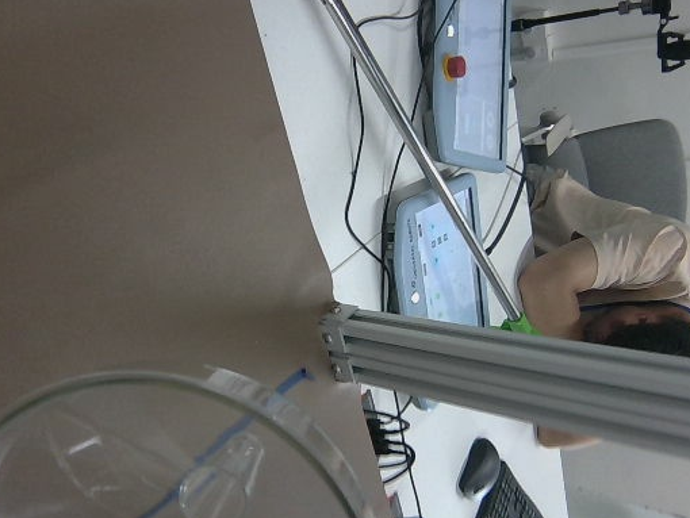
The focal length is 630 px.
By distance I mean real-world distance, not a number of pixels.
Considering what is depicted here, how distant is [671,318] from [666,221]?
0.19 m

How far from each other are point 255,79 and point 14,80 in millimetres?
177

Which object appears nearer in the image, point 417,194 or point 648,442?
point 648,442

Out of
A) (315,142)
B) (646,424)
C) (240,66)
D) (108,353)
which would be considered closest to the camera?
(108,353)

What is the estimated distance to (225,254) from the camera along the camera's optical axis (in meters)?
0.45

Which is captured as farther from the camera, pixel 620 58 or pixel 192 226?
pixel 620 58

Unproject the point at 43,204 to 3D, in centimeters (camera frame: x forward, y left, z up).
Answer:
(34.4, 16.6, 3.0)

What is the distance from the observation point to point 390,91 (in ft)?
2.34

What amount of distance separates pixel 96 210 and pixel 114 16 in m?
0.12

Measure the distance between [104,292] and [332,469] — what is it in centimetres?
24.2

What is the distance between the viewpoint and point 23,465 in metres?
0.19

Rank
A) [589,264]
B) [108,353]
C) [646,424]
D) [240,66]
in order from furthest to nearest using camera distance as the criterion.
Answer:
[589,264], [240,66], [646,424], [108,353]

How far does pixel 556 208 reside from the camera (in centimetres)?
144.3

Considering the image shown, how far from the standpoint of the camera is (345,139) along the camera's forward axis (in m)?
0.72

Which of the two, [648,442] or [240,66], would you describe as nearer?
[648,442]

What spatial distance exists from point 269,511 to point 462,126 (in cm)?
75.3

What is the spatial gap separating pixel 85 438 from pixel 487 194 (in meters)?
0.89

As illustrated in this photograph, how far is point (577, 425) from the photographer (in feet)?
1.44

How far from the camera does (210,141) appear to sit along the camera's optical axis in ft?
1.43

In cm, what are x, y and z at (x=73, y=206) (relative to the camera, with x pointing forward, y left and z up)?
(35.8, 15.6, 3.0)

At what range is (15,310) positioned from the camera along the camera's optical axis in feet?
1.10

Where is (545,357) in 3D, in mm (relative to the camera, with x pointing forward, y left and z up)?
(438, -139, -68)

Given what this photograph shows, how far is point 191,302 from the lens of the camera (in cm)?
43.1
